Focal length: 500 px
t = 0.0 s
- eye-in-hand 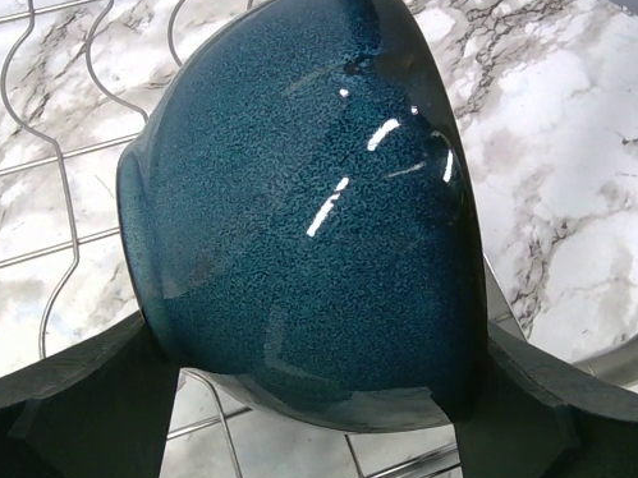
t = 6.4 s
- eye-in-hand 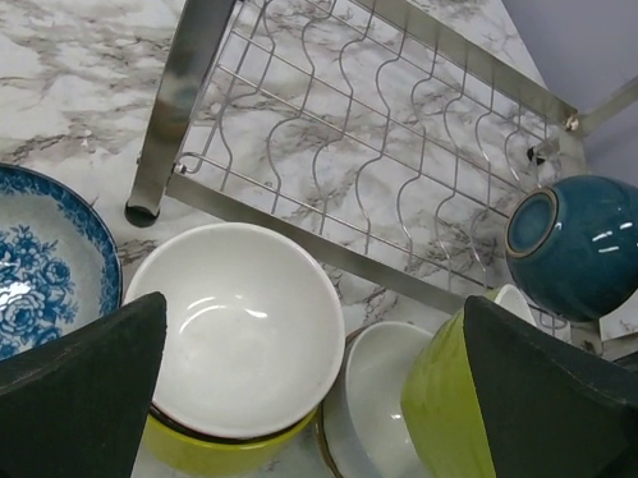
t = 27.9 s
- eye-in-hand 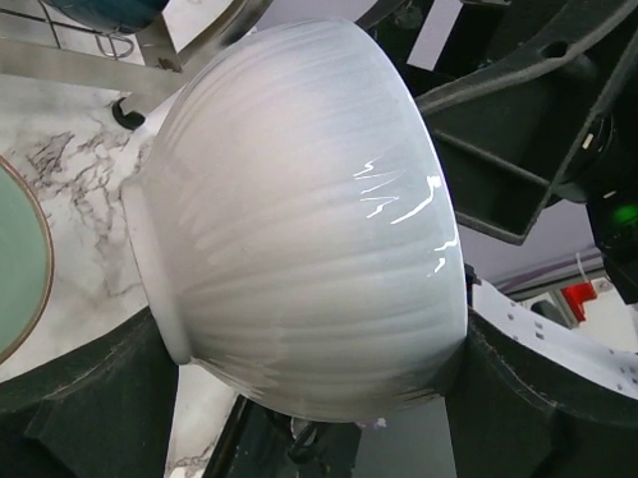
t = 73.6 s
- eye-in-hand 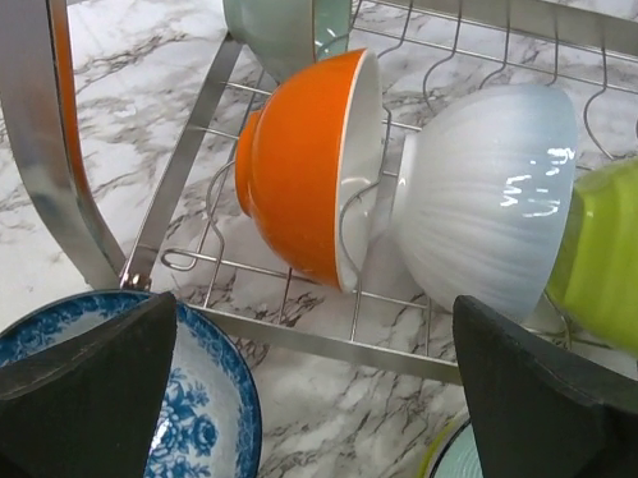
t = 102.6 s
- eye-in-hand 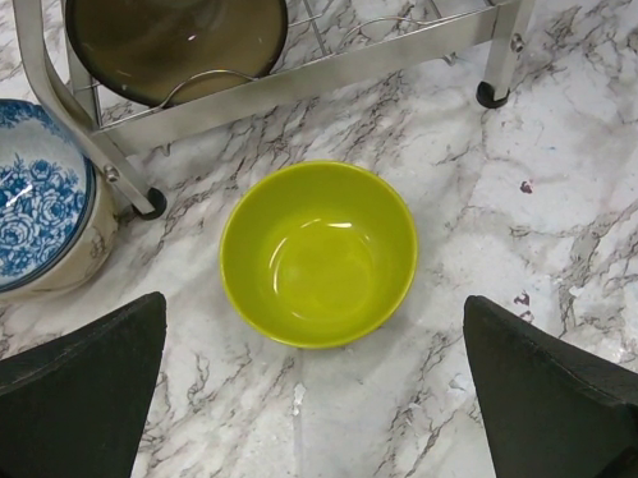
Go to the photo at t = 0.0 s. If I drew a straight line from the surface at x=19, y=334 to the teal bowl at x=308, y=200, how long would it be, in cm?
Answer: 21.1
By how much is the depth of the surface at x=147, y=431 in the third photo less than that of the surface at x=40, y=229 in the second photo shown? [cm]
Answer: 16.5
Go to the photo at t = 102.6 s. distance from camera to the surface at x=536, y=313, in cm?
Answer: 30.7
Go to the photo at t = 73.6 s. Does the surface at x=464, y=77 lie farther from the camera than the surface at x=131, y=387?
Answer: yes
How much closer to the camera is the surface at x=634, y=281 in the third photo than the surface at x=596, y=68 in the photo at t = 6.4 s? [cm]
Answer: 37.9
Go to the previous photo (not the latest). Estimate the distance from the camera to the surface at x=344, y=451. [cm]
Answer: 27.3
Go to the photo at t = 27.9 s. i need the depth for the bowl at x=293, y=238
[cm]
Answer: 9.9
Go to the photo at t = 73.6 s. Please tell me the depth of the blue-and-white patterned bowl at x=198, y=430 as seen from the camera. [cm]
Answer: 22.5
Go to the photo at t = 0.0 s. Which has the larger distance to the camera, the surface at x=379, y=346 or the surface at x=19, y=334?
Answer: surface at x=19, y=334
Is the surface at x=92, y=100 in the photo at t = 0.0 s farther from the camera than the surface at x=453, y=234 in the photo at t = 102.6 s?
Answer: no
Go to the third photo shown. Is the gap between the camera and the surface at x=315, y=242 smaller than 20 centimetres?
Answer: yes
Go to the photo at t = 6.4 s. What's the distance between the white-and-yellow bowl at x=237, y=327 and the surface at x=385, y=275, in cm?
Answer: 10.9
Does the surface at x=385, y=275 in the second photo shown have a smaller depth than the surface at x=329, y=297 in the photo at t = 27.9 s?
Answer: no
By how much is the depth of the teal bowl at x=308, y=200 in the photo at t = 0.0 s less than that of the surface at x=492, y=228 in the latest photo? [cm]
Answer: 24.5
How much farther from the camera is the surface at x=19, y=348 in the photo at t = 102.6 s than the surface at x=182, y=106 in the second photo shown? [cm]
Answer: 8.4
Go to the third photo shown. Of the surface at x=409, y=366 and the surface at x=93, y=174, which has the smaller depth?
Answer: surface at x=409, y=366
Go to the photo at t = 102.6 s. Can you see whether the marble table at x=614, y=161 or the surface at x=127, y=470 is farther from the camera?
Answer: marble table at x=614, y=161
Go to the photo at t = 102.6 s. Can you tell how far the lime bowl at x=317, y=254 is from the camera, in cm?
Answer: 32.9
